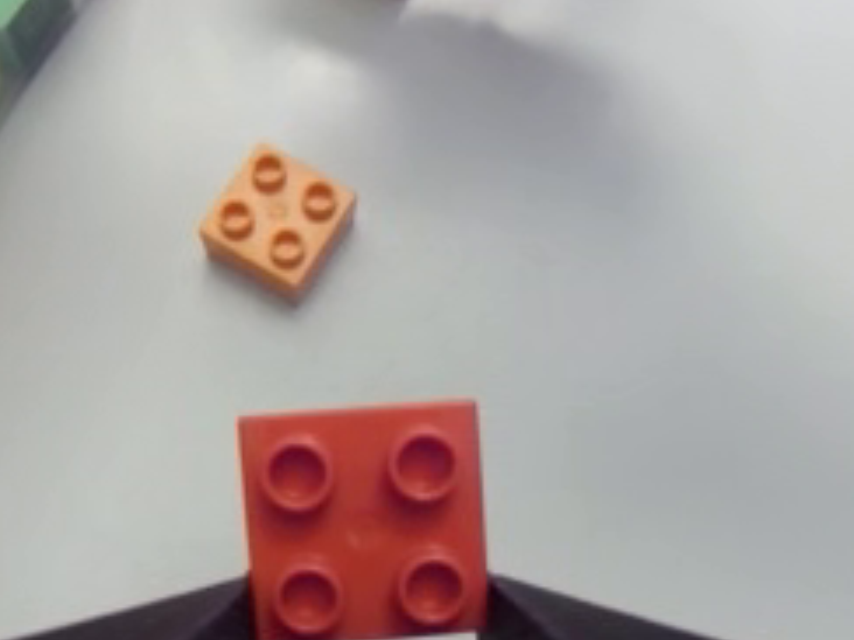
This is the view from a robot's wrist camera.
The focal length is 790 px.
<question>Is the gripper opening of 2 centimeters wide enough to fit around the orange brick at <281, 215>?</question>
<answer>no</answer>
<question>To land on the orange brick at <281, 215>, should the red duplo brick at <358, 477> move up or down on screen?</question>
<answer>up</answer>
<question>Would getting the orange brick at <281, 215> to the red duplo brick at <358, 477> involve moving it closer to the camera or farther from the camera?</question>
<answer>closer</answer>
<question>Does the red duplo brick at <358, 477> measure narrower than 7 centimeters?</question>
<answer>yes</answer>
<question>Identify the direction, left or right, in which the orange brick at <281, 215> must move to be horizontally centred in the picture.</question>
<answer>right</answer>
